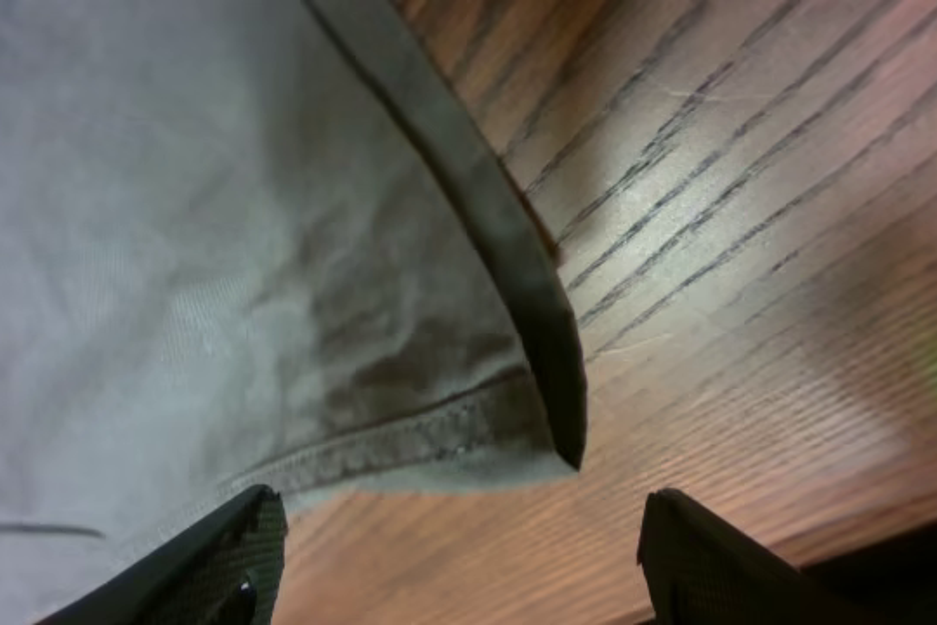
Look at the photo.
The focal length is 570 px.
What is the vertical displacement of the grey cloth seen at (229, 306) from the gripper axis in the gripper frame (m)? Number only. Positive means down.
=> -0.017
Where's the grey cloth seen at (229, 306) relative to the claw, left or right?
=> left
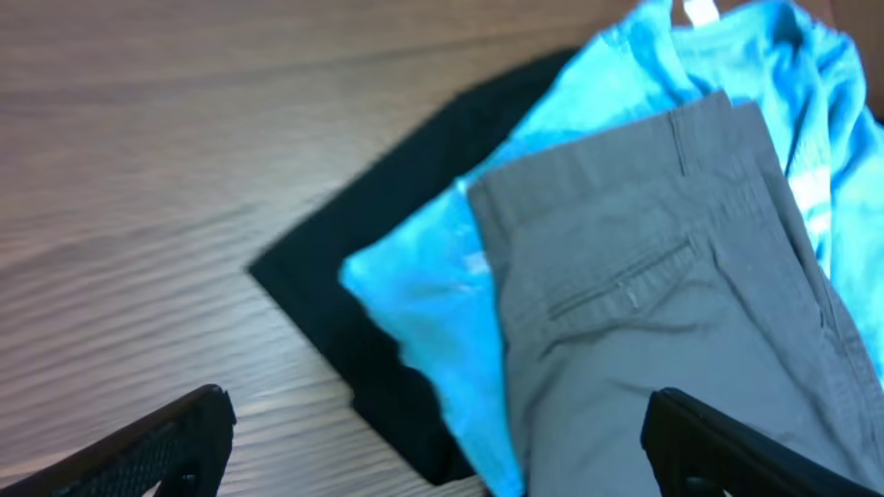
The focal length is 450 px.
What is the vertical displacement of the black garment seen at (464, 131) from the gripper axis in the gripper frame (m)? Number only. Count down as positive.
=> -0.015
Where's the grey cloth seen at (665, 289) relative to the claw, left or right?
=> right
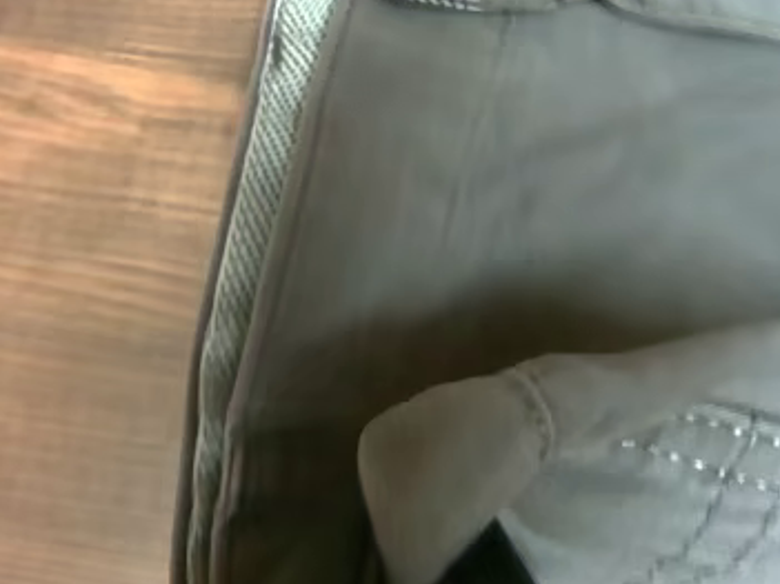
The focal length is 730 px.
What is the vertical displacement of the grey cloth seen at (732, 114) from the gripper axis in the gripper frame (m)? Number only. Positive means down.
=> -0.016
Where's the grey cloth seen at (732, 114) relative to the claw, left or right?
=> right
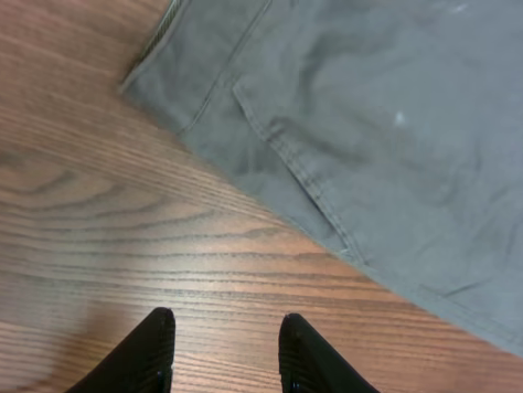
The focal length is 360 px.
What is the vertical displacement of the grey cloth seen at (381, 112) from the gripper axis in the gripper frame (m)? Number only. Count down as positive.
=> -0.021
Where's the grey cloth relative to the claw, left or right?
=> right
